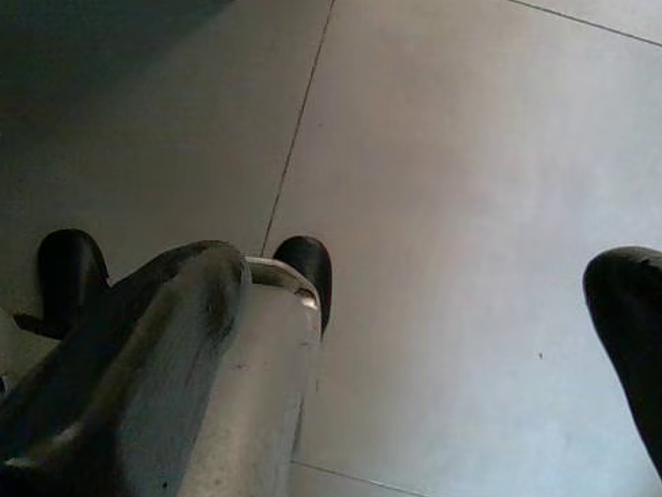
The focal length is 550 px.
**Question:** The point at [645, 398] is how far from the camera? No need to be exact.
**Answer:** The distance between the lens and the point at [645, 398] is 8 cm.

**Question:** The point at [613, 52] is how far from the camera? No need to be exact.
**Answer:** The distance between the lens and the point at [613, 52] is 59 cm.

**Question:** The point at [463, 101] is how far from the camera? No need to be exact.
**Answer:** The distance between the lens and the point at [463, 101] is 60 cm.

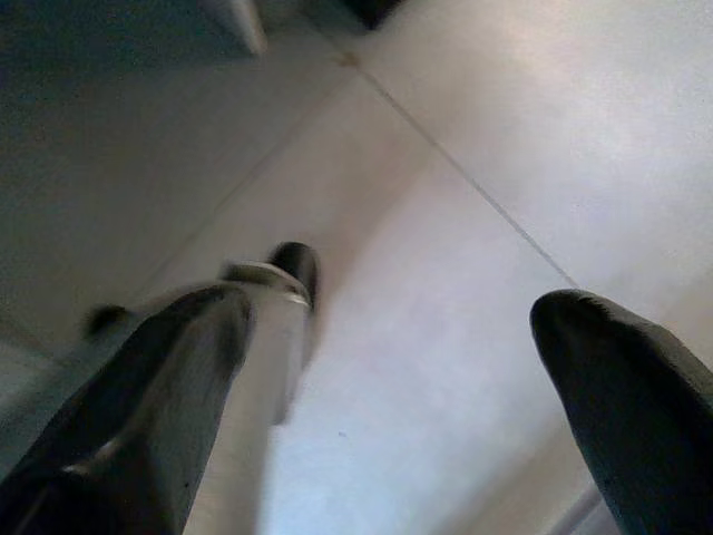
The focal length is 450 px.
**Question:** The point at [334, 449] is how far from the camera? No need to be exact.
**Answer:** The distance between the lens and the point at [334, 449] is 66 cm.

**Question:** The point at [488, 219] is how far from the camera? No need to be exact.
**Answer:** The distance between the lens and the point at [488, 219] is 64 cm.

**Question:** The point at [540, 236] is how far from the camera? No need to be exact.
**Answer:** The distance between the lens and the point at [540, 236] is 64 cm.

